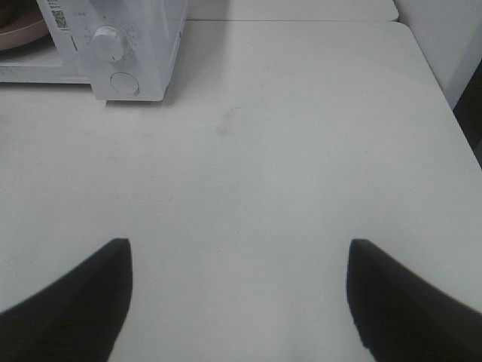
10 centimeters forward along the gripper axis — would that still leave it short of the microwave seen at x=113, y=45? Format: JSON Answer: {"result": true}
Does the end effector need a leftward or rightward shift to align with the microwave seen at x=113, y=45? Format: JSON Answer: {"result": "left"}
